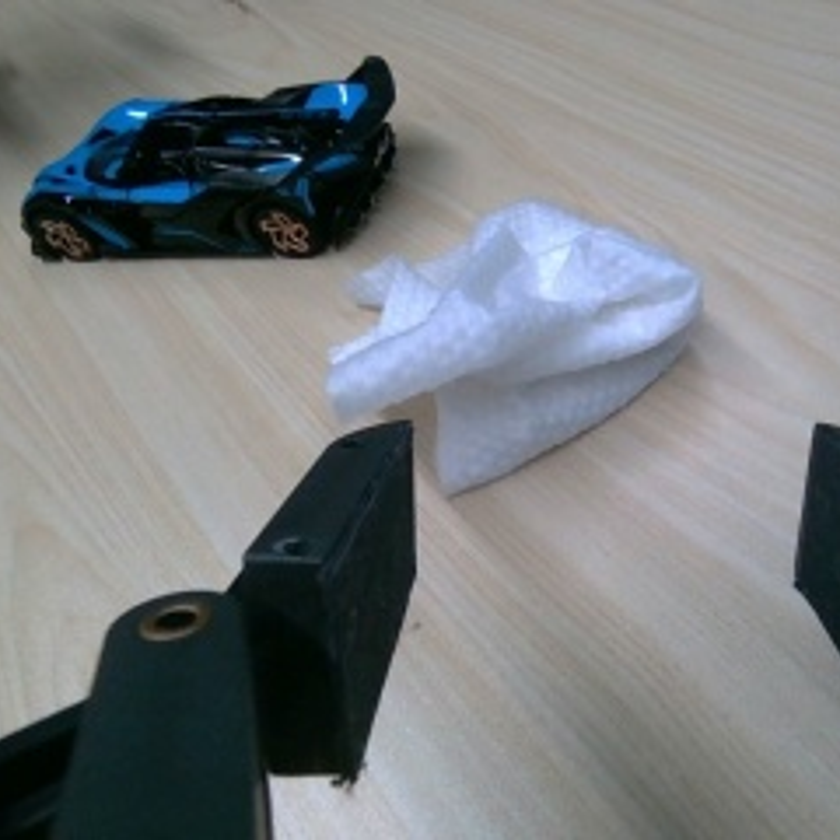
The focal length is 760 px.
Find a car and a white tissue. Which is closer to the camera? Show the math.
Car: at (222, 173), depth: about 24.3 cm
White tissue: at (533, 327), depth: about 16.2 cm
Depths: 16.2 < 24.3
Closer to the camera: white tissue
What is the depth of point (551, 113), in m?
0.280
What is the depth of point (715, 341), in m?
0.199
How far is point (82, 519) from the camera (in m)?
0.199
